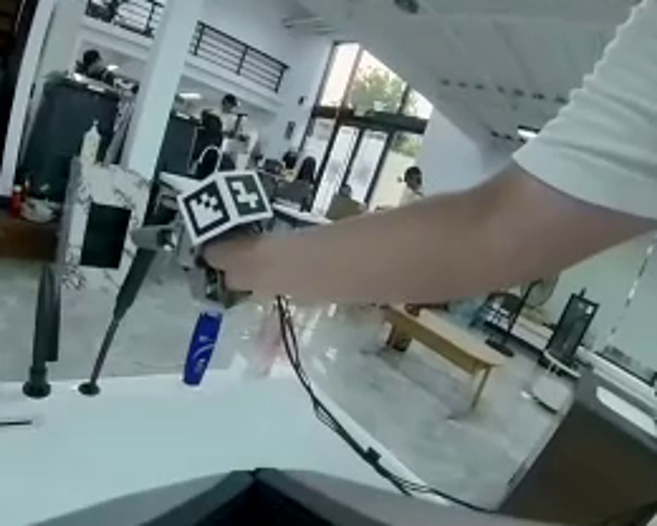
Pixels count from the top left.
**Question:** Let me know the depth of the spot at (64, 322).
(a) 2.94 m (b) 1.74 m
**Answer:** (b)

**Question:** At what distance from the camera does the spot at (117, 110) appear?
(a) 2.51 m (b) 1.22 m
**Answer:** (a)

**Question:** Now find how far the spot at (534, 99) is from the spot at (458, 428).
(a) 3.65 m (b) 1.99 m (c) 1.09 m (d) 6.69 m
**Answer:** (a)

**Question:** Range to the spot at (276, 59)?
(a) 5.95 m (b) 10.41 m
**Answer:** (a)

**Question:** In terms of depth, which comes first from the camera: the spot at (549, 228) or the spot at (534, 99)?
(a) the spot at (549, 228) (b) the spot at (534, 99)
**Answer:** (a)

**Question:** Checking: how far is the spot at (185, 299) from my camera right now?
(a) 1.38 m (b) 5.44 m (c) 0.69 m (d) 2.74 m
**Answer:** (d)

**Question:** Quick check: how far is the spot at (276, 59) from the spot at (117, 110)?
(a) 2.61 m (b) 4.15 m
**Answer:** (b)

**Question:** how far is the spot at (549, 228) from the spot at (64, 322) in real life
(a) 0.32 m (b) 1.15 m (c) 2.17 m (d) 0.61 m
**Answer:** (c)

